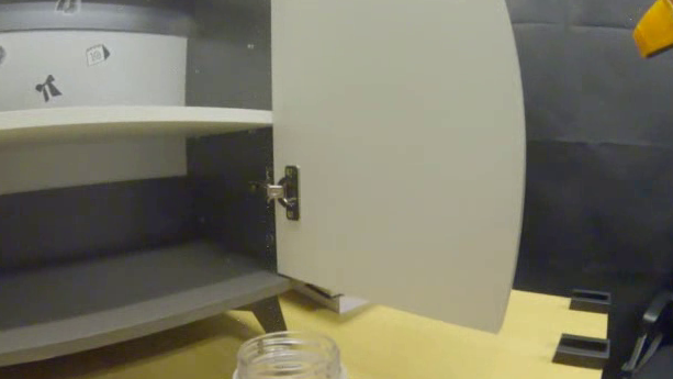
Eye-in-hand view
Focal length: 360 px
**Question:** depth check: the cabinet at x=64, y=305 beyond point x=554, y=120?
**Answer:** nope

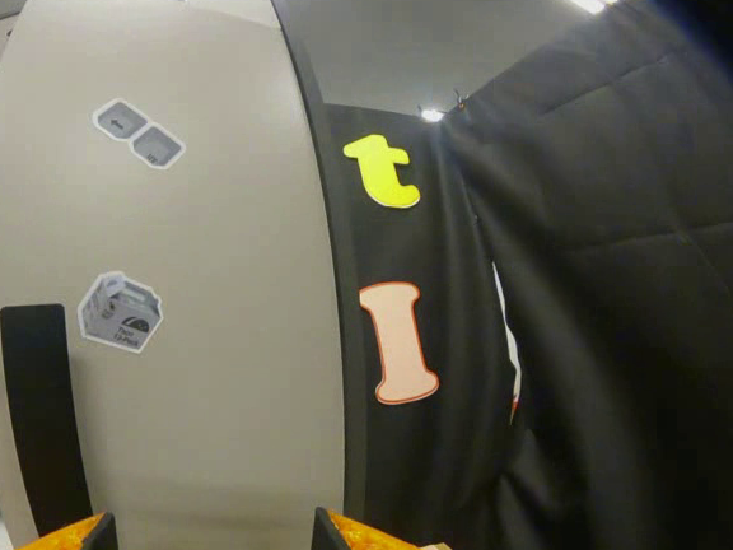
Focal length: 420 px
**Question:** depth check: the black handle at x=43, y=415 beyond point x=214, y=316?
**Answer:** nope

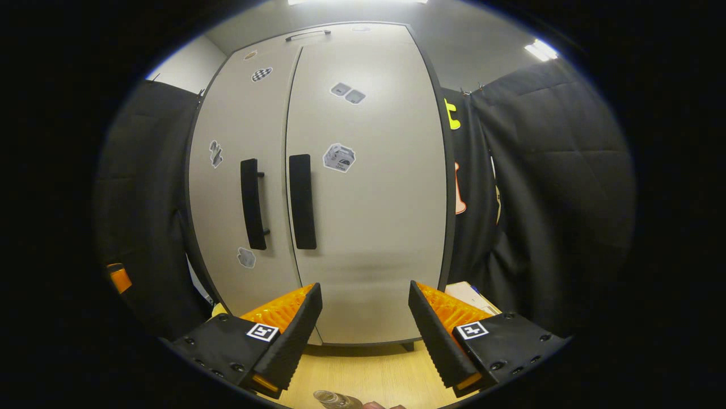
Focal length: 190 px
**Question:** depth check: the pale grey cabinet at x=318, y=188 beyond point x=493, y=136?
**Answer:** nope

